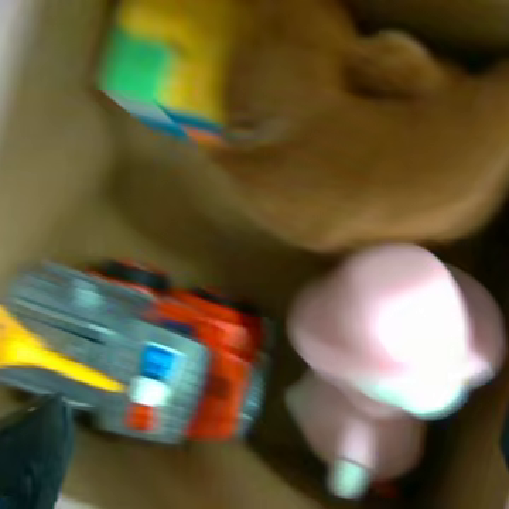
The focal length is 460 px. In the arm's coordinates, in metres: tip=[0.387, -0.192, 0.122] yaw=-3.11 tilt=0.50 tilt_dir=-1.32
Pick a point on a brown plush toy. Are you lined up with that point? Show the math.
Brown plush toy: at (378, 153)
Where the gripper would land: (311, 352)
Offset right in the picture ≈ 0.022 m
Offset up in the picture ≈ 0.070 m
Picture right, in the arm's axes = (cos(yaw), sin(yaw)) = (cos(-3.11), sin(-3.11)) = (-1.000, -0.032)
Picture up, in the arm's axes = (-sin(yaw), cos(yaw)) = (0.032, -1.000)
Move = offset right · picture right + offset up · picture up = 0.022 · (-1.000, -0.032) + 0.070 · (0.032, -1.000) = (-0.020, -0.071) m
Goal = tip + move = (0.387, -0.192) + (-0.020, -0.071) = (0.367, -0.263) m
Length of the move = √((-0.020)² + (-0.071)²) = 0.074 m
Lined up (within 0.02 m)? 0.074 ≥ 0.02, so no
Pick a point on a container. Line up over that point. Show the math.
Container: at (54, 183)
Where the gripper would land: (311, 352)
Offset right in the picture ≈ -0.106 m
Offset up in the picture ≈ 0.065 m
Picture right, in the arm's axes = (cos(yaw), sin(yaw)) = (cos(-3.11), sin(-3.11)) = (-1.000, -0.032)
Picture up, in the arm's axes = (-sin(yaw), cos(yaw)) = (0.032, -1.000)
Move = offset right · picture right + offset up · picture up = -0.106 · (-1.000, -0.032) + 0.065 · (0.032, -1.000) = (0.108, -0.062) m
Goal = tip + move = (0.387, -0.192) + (0.108, -0.062) = (0.495, -0.254) m
Length of the move = √(0.108² + (-0.062)²) = 0.125 m
Lined up already (within 0.02 m)? 0.125 ≥ 0.02, so no
